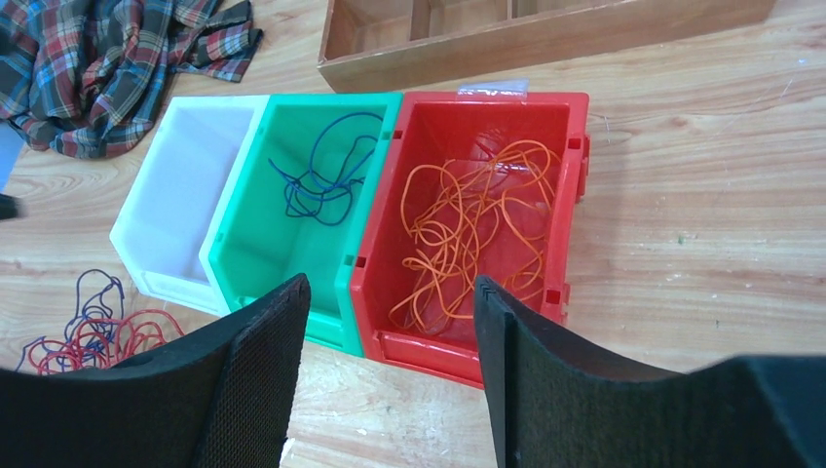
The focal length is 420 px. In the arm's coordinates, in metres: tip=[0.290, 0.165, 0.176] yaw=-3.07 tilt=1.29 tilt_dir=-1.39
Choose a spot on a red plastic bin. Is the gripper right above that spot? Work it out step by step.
Red plastic bin: at (448, 127)
Where the gripper would land: (485, 346)
Gap right in the image: about -0.005 m
Gap up in the image: about 0.146 m
Image right, in the arm's axes = (cos(yaw), sin(yaw)) = (cos(-3.07), sin(-3.07)) = (-0.997, -0.072)
Image up, in the arm's axes = (-sin(yaw), cos(yaw)) = (0.072, -0.997)
Move = gap right * image right + gap up * image up = -0.005 * (-0.997, -0.072) + 0.146 * (0.072, -0.997) = (0.015, -0.145) m
Goal = tip + move = (0.290, 0.165) + (0.015, -0.145) = (0.305, 0.020) m
Distance to move = sqrt(0.015^2 + (-0.145)^2) = 0.146 m
Lined up (within 0.02 m)? 0.146 >= 0.02, so no
